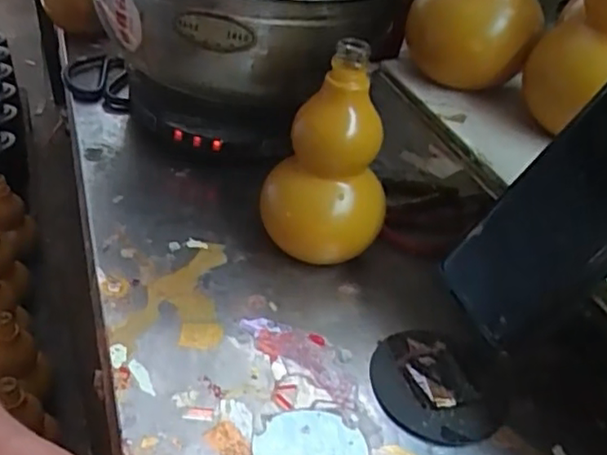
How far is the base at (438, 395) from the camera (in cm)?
45.0
